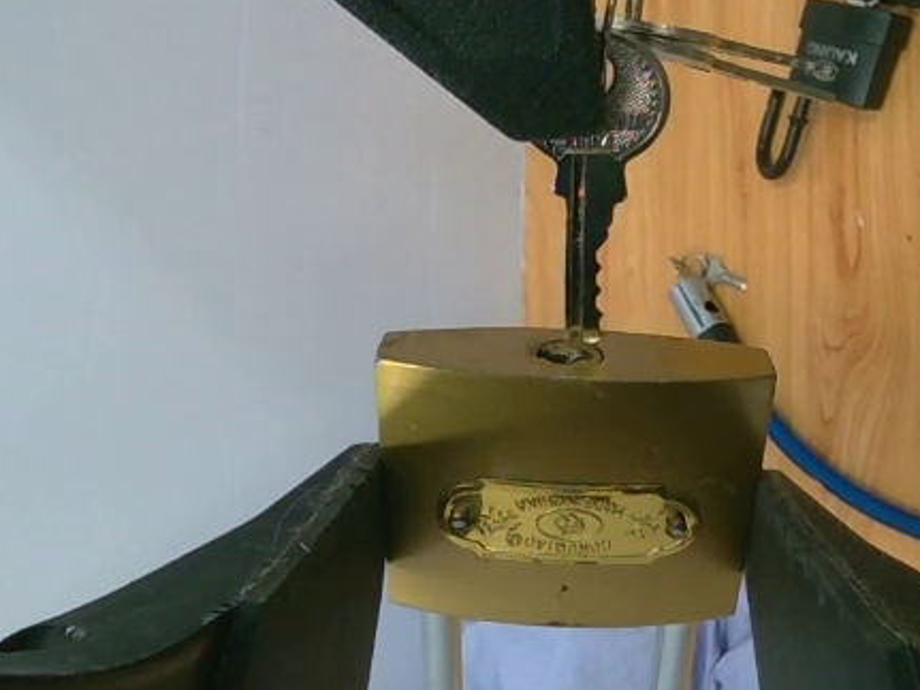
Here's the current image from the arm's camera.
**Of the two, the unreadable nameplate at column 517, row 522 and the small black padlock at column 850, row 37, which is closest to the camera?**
the unreadable nameplate

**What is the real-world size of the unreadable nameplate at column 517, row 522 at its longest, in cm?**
3.7 centimeters

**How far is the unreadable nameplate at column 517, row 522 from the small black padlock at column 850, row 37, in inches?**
16.3 inches

